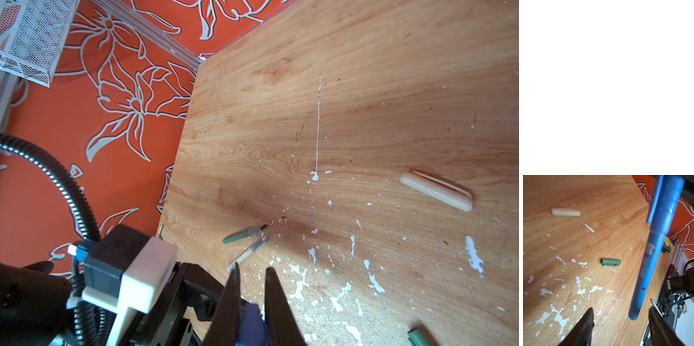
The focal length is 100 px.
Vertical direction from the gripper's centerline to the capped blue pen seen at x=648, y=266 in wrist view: up
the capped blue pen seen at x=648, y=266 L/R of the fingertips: right
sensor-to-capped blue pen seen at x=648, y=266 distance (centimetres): 7
